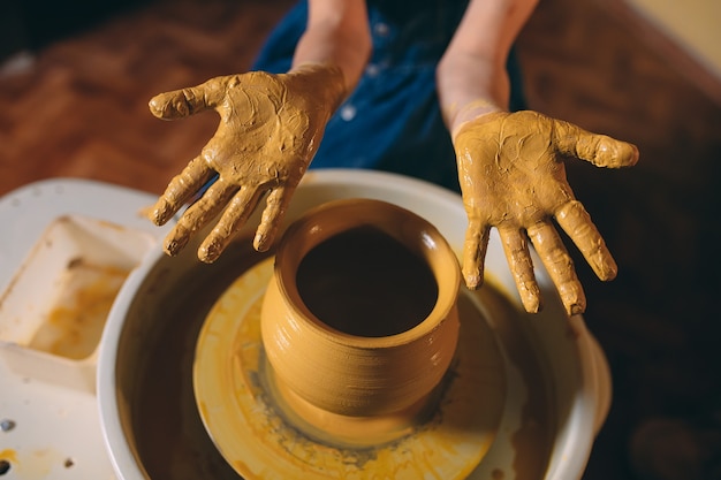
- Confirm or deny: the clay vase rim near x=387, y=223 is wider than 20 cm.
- No.
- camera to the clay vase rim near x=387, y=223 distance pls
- 92.7 cm.
